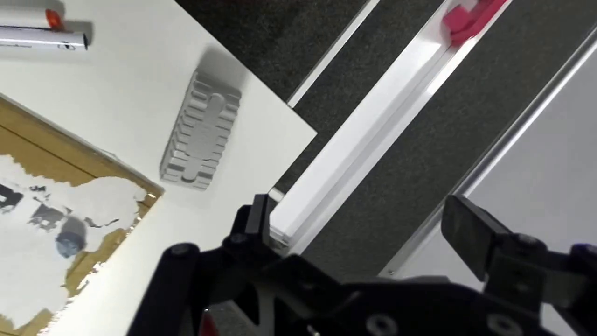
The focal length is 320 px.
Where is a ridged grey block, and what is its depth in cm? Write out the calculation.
Pixel: (206, 118)
Endpoints: (181, 185), (219, 83)
Size in pixels = √((219 - 181)² + (185 - 83)²) = 109 px
True size ≈ 12.8 cm
Distance from the camera = focal length × true size / size in pixels = 320 × 12.8 / 109 = 37.6 cm
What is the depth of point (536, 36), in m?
1.535
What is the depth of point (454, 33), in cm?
57.0
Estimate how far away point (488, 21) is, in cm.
53.1
